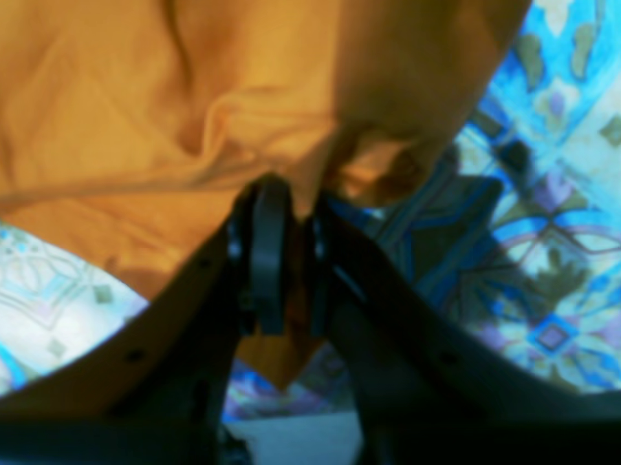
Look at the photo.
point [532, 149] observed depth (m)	0.110
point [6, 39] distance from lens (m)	0.094
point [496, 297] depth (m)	0.124
